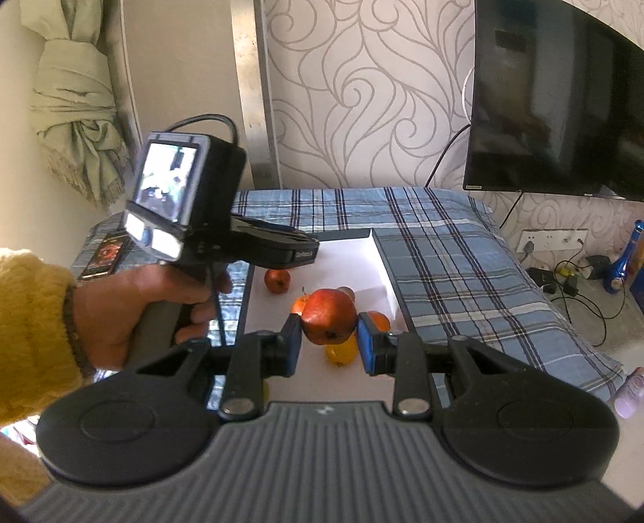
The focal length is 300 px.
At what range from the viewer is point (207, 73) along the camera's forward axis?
0.553m

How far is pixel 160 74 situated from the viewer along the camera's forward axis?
21.27 inches

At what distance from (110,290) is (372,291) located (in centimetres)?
30.8

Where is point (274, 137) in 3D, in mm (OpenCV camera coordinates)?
(-128, -267, 690)

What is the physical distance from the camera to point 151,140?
0.179 meters

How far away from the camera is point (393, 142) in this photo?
0.700 m

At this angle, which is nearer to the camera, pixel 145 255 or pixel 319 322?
pixel 319 322

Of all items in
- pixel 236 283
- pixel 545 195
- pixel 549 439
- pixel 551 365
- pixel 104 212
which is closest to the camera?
pixel 549 439

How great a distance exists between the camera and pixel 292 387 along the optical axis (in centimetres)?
27.6

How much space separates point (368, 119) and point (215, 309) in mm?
607

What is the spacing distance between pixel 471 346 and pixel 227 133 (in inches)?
27.15

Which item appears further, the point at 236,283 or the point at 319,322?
the point at 236,283

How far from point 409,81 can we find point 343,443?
73.2 centimetres

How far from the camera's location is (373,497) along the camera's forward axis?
3.3cm

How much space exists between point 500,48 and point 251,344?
721 mm

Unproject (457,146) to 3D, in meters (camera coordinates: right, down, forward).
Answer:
(0.340, -0.263, 0.695)

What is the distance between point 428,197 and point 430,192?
2.2cm

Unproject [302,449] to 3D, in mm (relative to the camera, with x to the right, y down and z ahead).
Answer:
(-4, 36, 44)

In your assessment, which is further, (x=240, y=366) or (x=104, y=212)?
(x=104, y=212)

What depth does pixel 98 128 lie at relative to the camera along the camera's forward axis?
0.530m

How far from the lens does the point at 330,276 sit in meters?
0.417

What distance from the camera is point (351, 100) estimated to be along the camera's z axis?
25.28 inches

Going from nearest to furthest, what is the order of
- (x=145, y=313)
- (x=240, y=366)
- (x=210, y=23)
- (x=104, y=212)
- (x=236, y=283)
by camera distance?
1. (x=240, y=366)
2. (x=145, y=313)
3. (x=236, y=283)
4. (x=210, y=23)
5. (x=104, y=212)
